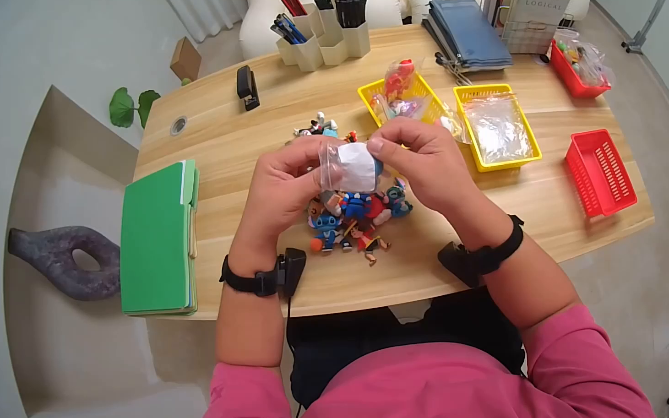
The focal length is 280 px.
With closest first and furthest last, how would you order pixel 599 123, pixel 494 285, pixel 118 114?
1. pixel 494 285
2. pixel 599 123
3. pixel 118 114

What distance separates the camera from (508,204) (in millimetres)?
404

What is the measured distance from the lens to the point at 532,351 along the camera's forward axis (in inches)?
10.59

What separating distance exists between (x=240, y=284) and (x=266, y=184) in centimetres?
13.6

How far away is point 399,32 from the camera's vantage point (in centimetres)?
55.8

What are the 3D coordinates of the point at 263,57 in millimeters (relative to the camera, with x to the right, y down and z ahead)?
(-180, -365, 599)

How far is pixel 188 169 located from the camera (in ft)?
1.690

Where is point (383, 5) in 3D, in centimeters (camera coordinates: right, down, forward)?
(21.8, -100.9, 111.3)

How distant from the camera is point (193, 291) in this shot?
17.82 inches

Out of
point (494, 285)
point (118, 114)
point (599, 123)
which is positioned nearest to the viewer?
point (494, 285)

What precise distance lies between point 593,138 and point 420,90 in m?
0.358

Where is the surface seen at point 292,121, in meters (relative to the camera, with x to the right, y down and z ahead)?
(-0.082, -0.167, 0.523)

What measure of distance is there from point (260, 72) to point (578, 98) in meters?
0.743

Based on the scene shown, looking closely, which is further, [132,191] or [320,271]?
[132,191]

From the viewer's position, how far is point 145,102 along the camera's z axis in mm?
982

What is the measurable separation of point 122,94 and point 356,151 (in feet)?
4.338

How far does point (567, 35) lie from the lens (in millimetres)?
384

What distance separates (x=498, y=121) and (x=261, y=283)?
42.5cm

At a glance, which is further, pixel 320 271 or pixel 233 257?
pixel 320 271

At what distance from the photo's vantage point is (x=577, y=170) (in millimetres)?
355

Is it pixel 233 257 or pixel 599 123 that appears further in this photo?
pixel 599 123

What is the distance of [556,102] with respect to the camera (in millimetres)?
429

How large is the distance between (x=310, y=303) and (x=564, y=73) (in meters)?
0.707
